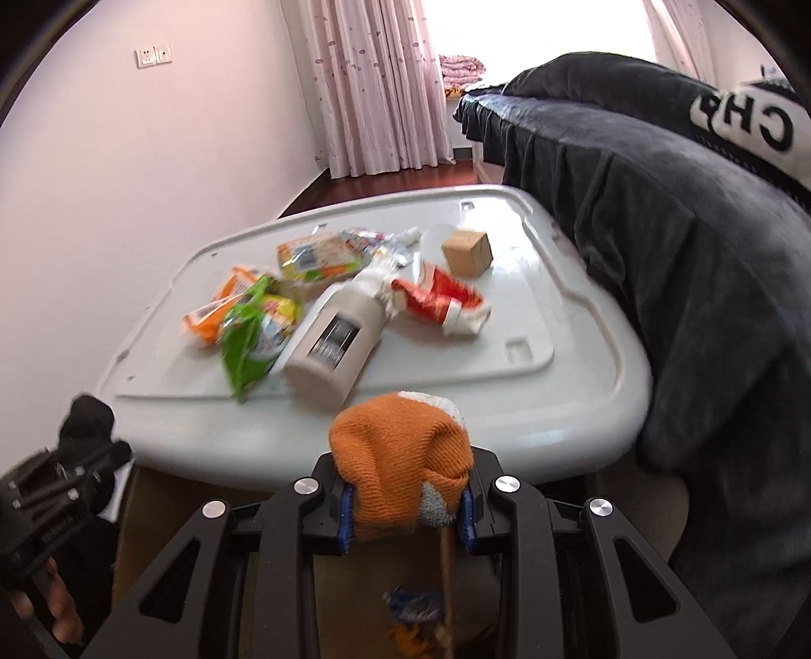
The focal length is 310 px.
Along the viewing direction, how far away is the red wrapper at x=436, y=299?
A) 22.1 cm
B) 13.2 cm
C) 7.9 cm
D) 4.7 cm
A)
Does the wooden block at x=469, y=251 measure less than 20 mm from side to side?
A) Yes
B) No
B)
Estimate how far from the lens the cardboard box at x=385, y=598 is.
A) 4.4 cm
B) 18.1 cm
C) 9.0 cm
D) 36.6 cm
D)
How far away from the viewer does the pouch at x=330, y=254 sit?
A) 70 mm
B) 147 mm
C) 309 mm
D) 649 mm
C)
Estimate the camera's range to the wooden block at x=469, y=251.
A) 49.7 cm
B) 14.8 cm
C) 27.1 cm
C)
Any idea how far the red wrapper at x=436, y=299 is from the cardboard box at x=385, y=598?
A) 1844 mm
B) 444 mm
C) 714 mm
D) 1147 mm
B)
